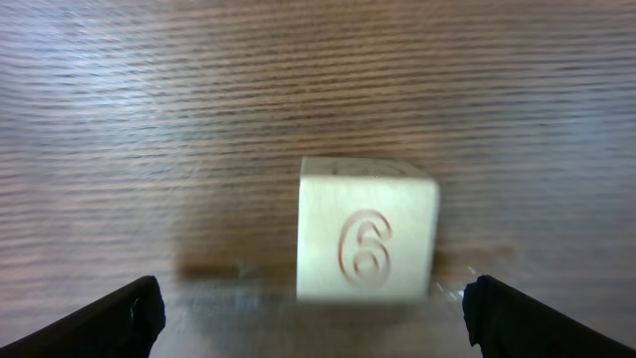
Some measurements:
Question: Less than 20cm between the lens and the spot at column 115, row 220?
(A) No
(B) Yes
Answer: B

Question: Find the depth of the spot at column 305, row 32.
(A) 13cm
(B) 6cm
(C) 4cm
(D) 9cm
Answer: D

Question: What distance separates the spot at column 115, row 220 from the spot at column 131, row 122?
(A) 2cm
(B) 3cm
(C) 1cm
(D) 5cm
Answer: B

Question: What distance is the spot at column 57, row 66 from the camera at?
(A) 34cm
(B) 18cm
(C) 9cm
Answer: C

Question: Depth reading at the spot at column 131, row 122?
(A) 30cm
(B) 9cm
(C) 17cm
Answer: B

